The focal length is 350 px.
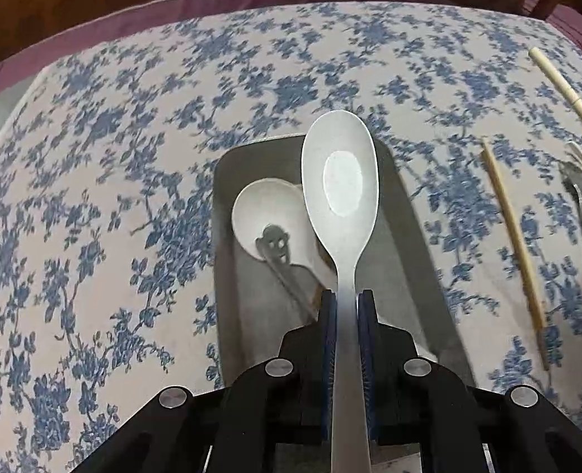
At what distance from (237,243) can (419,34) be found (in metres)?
0.415

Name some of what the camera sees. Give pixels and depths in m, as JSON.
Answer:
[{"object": "white spoon", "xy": [340, 193], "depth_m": 0.151}]

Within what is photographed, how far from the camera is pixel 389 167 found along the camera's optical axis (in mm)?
225

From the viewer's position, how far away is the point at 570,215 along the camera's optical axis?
0.798 ft

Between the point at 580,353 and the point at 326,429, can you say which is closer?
the point at 326,429

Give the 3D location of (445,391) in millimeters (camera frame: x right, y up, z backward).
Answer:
(34, -36, -68)

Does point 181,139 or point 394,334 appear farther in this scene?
point 181,139

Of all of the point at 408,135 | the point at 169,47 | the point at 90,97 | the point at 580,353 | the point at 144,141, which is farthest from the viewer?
the point at 169,47

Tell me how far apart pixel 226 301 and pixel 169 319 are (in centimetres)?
6.0

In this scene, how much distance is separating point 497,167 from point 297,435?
1.002 feet

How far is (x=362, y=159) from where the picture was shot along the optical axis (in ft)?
0.503

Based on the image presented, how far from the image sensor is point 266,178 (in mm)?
239

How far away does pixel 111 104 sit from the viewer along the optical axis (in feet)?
1.235

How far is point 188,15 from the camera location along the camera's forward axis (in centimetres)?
77.2

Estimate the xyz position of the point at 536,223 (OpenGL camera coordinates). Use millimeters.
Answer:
(211, 8, -243)

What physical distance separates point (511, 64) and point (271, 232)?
0.434 meters

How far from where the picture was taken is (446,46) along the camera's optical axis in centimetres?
40.0

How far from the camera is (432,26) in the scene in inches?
17.20
